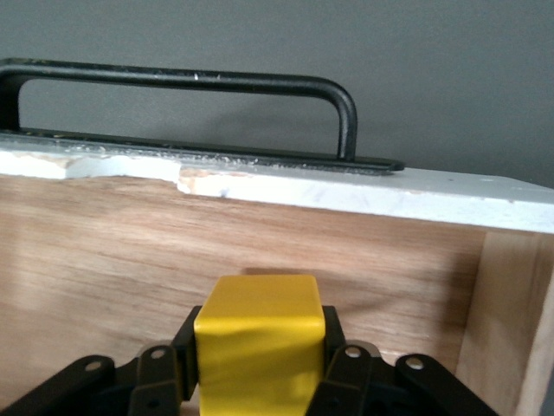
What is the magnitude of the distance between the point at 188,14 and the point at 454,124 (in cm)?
22.7

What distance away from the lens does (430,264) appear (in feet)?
0.578

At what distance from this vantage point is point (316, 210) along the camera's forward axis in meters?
0.175

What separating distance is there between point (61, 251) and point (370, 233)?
176mm

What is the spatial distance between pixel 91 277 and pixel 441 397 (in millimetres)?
188

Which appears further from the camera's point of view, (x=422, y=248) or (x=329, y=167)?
(x=422, y=248)

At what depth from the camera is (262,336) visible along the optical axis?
0.133 m

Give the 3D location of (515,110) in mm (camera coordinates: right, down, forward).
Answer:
(181, -76, 255)

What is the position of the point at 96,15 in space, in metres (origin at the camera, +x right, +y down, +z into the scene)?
(-0.149, -0.158, 0.270)

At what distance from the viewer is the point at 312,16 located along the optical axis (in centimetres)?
25.3

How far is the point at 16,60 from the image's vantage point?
13.9cm

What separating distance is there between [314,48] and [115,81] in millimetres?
168

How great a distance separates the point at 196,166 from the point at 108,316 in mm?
142

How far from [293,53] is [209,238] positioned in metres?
0.166

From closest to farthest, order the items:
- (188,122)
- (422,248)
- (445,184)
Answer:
(445,184) < (422,248) < (188,122)

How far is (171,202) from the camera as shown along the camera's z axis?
0.591 feet

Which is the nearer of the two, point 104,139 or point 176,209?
point 104,139

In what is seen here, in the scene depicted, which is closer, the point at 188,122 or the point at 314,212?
the point at 314,212

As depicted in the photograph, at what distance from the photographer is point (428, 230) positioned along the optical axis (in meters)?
0.173

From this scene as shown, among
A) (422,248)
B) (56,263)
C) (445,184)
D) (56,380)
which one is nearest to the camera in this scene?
(56,380)

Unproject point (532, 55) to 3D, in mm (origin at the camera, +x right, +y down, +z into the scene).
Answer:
(186, -113, 244)

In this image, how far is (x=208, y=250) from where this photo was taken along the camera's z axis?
0.185 metres

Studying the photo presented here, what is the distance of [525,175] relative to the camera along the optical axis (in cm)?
26.6
